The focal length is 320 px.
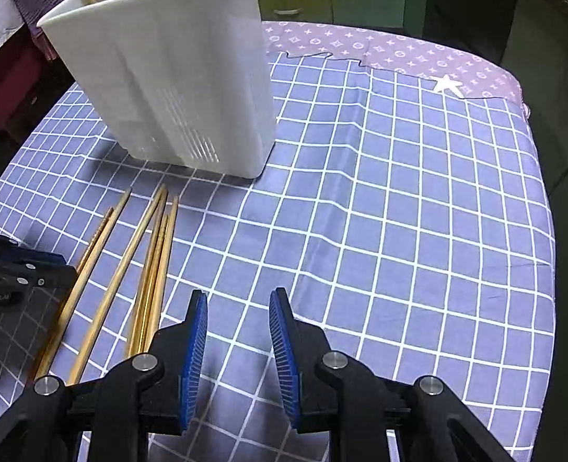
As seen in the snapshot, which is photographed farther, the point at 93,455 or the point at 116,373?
the point at 116,373

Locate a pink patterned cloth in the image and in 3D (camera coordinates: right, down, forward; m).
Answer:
(394, 51), at (0.139, -0.209, 0.325)

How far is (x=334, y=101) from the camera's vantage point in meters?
0.28

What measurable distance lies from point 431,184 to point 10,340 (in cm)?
37.9

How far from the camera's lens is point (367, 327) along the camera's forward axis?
19.1 cm

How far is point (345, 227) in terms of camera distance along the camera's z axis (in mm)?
225

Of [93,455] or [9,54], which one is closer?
[93,455]

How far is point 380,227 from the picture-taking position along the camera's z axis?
0.728ft

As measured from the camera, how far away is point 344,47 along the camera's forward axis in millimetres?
333

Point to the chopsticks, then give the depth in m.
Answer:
(116, 282), 0.213 m

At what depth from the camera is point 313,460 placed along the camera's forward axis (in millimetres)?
154

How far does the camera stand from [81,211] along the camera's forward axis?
0.820ft

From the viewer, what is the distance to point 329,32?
0.35m

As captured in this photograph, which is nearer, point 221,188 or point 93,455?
point 93,455

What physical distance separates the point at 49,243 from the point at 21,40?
51.97 inches

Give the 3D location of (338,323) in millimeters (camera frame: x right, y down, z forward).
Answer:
(35, 57, 194)

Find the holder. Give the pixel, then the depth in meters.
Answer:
[174,77], 0.163 meters

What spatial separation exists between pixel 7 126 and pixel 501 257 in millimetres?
1522

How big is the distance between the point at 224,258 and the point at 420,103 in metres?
0.24

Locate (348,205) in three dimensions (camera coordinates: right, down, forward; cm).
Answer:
(4.8, -1.8, 23.2)
